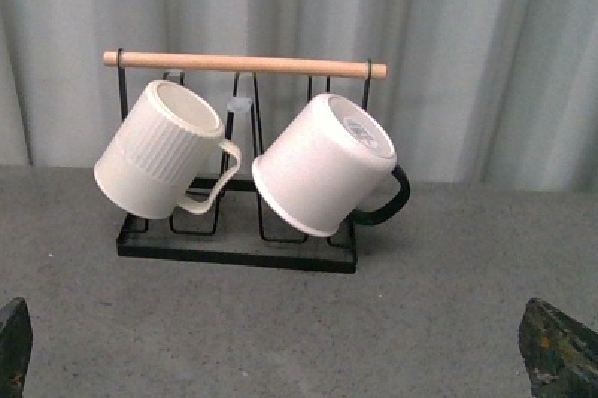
how far forward along the approach axis is the cup at x=163, y=143 relative to the finger tips
Report lengths in centimetres. Tell me briefly. 35.2 cm along the approach axis.
How far must I translate sideways so my jaws align with the cup at x=163, y=143 in centimetres? Tell me briefly. Approximately 5.1 cm to the left.
